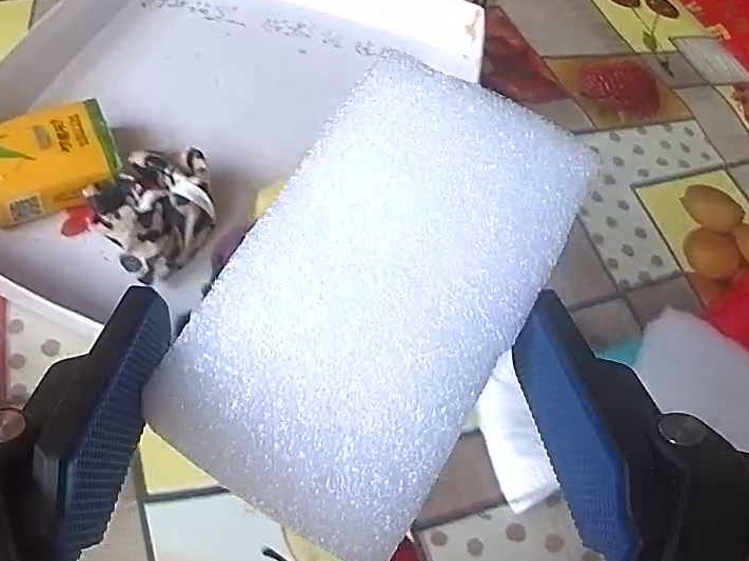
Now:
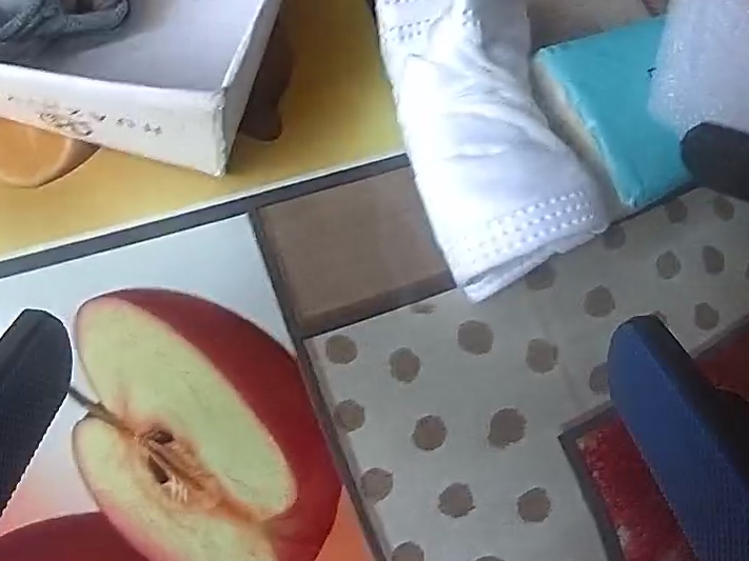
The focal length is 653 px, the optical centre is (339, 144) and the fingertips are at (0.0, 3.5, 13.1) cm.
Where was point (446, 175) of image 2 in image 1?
[504, 444]
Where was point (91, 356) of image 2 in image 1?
[292, 539]
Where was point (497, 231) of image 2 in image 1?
[531, 474]
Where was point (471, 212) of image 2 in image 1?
[517, 463]
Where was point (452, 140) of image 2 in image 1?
[508, 425]
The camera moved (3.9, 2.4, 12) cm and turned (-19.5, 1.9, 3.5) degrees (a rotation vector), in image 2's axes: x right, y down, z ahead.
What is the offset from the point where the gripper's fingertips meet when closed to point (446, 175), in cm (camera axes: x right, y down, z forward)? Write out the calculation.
Same point in image 1: (504, 444)
Lens distortion: too large to triangulate
Estimated depth ≈ 14.4 cm
Right of the camera = (x - centre x) * depth / focal length = (446 - 339) * 14.4 / 653 = 2.4 cm
Down from the camera = (y - centre y) * depth / focal length = (175 - 144) * 14.4 / 653 = 0.7 cm
Offset = (right, down, depth) - fingertips = (2.4, 0.7, 14.4) - (0.0, 3.5, 13.1) = (2.4, -2.8, 1.3) cm
If I closed now, would that point be between the fingertips? no
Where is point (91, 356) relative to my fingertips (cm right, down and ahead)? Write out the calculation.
Same point in image 1: (292, 539)
Lens distortion: too large to triangulate
Estimated depth ≈ 14.0 cm
Right of the camera ≈ -5.9 cm
Down from the camera ≈ 5.0 cm
Offset = (right, down, depth) - fingertips = (-5.9, 5.0, 14.0) - (0.0, 3.5, 13.1) = (-5.9, 1.5, 0.9) cm
If I closed now, would that point be between the fingertips? no
